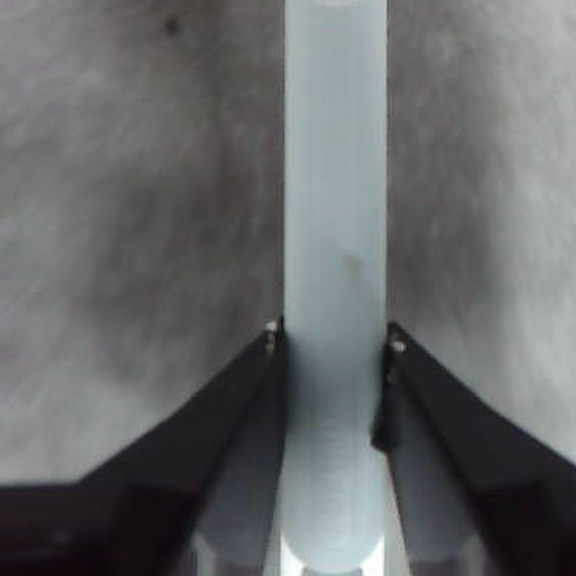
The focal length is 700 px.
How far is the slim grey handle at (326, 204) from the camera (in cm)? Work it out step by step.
Physical size ≈ 1.7 cm
Edge pixels: (285, 204), (387, 205)
Size in the image = √((387 - 285)² + (205 - 204)²) = 102 px
Distance from the camera = focal length × physical size / size in the image = 700 × 1.7 / 102 = 11.7 cm
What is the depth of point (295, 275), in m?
0.120
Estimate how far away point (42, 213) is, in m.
0.157
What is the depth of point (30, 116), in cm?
15.9
